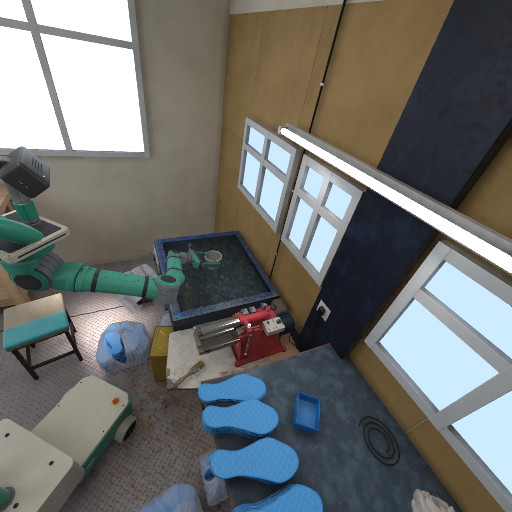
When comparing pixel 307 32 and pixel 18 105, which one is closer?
pixel 307 32

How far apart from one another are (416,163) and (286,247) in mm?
898

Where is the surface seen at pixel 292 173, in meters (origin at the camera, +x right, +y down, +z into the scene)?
(0.199, -0.449, 1.359)

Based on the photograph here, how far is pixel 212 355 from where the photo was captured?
135.7 centimetres

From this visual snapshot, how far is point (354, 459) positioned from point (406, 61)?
1.326 m

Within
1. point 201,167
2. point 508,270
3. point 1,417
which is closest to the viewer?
point 508,270

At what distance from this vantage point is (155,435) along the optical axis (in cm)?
158.0

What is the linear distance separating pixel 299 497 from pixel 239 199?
73.42 inches

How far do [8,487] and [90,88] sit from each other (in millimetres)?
2255

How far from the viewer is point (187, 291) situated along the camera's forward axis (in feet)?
5.329

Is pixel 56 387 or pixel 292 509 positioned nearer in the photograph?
pixel 292 509

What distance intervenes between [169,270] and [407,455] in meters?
1.202

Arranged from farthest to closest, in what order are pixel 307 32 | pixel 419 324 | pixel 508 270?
pixel 307 32 > pixel 419 324 > pixel 508 270

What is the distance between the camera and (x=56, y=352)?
6.149ft

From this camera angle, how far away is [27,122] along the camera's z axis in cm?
173.2

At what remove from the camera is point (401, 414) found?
3.200ft

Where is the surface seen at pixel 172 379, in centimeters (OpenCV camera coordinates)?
(-41.1, 60.8, 122.9)

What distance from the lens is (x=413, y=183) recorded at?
2.489ft

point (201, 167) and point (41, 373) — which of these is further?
point (201, 167)

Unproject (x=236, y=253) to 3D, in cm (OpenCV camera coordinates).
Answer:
(-15.7, -2.0, 201.4)

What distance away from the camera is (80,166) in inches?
79.77

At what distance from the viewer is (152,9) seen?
1.647 meters

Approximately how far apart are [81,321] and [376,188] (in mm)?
2388
